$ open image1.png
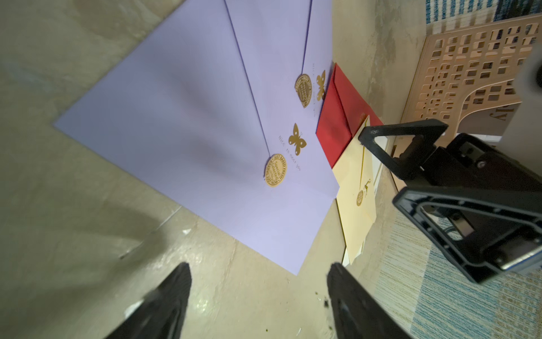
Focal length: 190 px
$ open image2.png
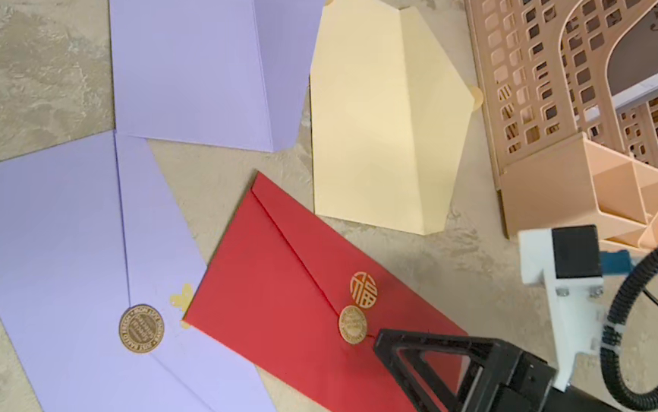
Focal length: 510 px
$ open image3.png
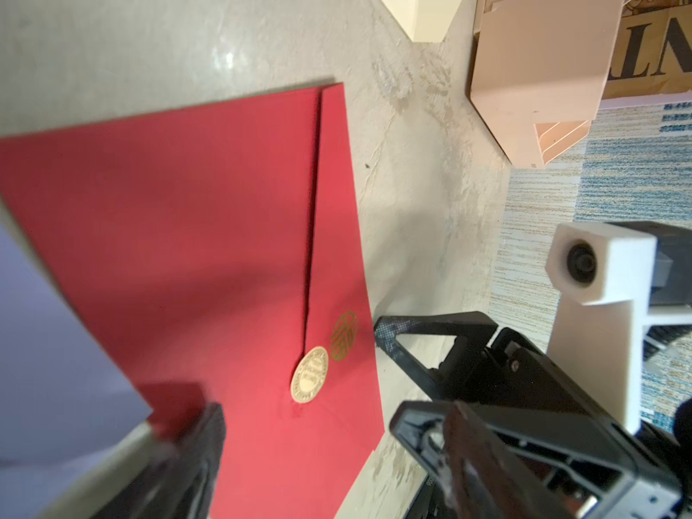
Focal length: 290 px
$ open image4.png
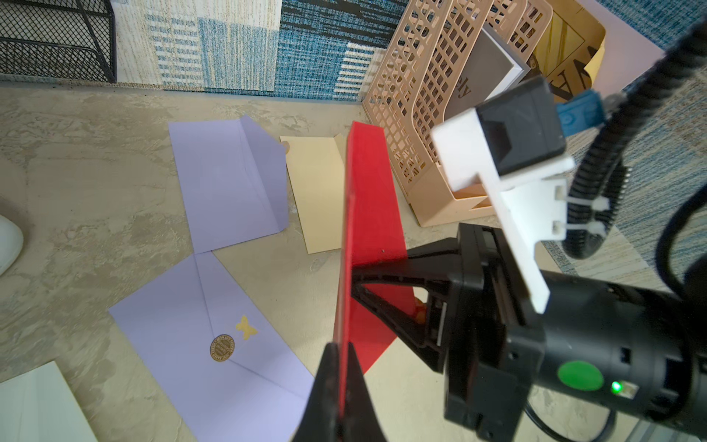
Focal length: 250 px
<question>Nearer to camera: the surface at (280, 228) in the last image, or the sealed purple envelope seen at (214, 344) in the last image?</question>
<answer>The sealed purple envelope seen at (214, 344) in the last image</answer>
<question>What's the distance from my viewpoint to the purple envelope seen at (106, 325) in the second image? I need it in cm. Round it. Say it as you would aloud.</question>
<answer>Twenty-seven centimetres</answer>
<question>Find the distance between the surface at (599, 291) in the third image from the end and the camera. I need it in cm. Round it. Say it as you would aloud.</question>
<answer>Thirty centimetres</answer>
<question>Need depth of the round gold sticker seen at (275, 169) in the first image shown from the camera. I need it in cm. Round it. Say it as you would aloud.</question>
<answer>Fifteen centimetres</answer>
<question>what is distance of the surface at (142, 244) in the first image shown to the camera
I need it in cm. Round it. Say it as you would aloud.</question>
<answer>Nine centimetres</answer>
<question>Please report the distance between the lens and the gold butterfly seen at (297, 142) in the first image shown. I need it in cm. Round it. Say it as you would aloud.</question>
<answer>Sixteen centimetres</answer>
